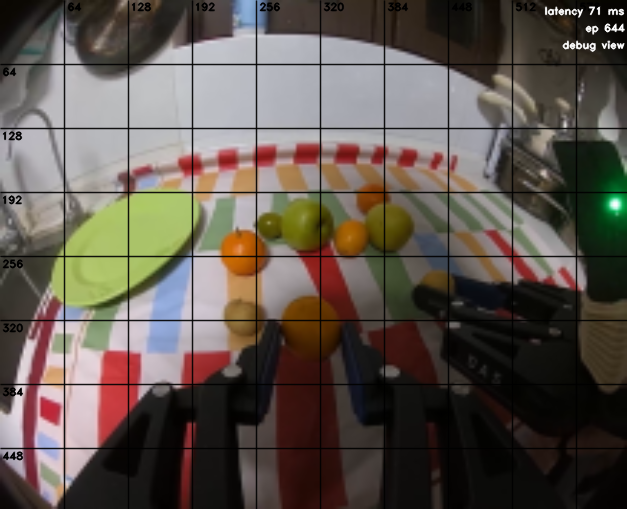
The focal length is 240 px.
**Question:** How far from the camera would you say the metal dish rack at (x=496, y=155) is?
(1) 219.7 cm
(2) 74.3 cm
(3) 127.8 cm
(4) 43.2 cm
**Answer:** 4

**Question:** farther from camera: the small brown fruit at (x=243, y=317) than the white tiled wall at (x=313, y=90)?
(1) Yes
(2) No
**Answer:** 2

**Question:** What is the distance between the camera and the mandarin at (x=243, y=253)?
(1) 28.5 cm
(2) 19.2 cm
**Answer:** 2

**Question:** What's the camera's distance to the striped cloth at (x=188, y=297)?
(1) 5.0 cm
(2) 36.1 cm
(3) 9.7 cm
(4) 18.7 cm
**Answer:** 4

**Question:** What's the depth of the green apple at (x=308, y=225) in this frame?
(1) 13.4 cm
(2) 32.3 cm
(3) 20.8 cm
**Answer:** 3

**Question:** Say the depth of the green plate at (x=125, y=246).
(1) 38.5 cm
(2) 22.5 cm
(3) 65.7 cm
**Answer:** 2

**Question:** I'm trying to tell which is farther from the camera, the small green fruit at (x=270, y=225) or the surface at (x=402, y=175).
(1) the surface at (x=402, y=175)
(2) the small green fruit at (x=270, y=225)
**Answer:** 1

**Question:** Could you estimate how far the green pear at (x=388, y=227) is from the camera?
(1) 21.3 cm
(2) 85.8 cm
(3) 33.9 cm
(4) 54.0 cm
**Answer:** 1

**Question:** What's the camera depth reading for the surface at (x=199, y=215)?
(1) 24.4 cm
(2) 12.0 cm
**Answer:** 1

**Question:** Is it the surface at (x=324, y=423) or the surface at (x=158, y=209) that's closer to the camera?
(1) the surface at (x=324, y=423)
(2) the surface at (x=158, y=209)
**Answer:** 1

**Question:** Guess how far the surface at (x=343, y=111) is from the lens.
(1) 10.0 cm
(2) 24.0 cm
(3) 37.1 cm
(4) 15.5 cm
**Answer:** 3

